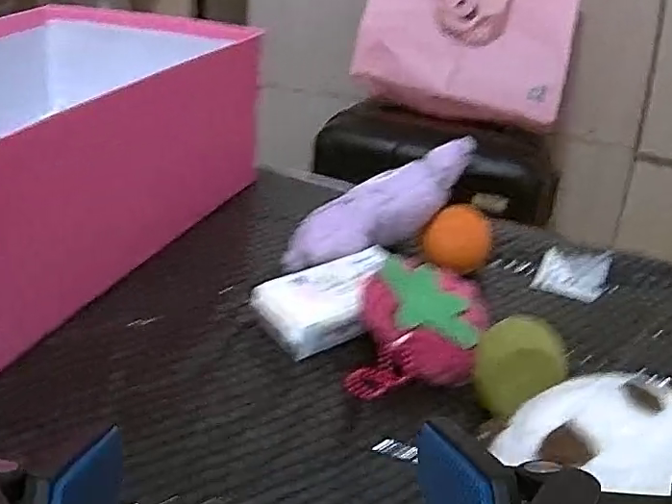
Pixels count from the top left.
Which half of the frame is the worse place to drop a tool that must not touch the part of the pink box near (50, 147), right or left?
Left
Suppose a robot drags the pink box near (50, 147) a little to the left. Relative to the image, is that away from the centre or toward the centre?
Away from the centre
